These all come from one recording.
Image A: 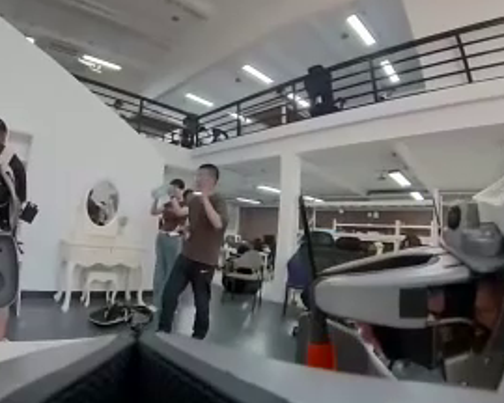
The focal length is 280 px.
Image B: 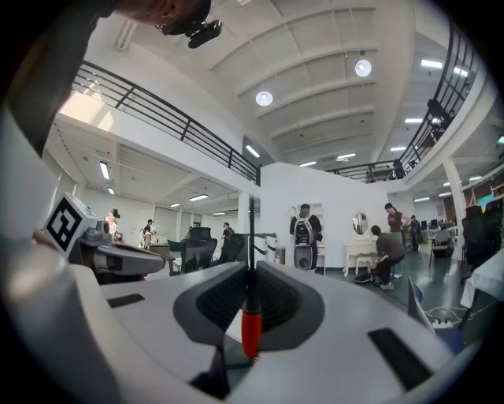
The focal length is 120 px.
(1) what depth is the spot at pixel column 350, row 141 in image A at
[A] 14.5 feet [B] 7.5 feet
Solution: A
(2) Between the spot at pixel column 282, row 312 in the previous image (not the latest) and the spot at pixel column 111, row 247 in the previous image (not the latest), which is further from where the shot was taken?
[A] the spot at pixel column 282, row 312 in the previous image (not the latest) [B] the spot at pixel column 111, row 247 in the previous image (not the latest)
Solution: A
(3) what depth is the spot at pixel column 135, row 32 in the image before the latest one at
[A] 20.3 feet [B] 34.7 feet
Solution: A
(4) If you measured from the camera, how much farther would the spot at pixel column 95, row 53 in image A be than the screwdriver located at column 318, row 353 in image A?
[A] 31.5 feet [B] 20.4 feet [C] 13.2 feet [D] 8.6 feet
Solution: B
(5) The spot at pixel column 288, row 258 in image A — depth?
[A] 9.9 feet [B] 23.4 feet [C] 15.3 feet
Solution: C
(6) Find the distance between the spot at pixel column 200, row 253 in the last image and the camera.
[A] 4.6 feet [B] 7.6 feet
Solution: A
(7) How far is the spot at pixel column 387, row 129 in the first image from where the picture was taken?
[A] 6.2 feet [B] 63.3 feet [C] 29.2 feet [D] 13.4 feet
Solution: D
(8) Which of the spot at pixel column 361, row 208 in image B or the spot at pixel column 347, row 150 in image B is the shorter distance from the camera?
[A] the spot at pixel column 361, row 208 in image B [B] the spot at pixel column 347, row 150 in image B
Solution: A
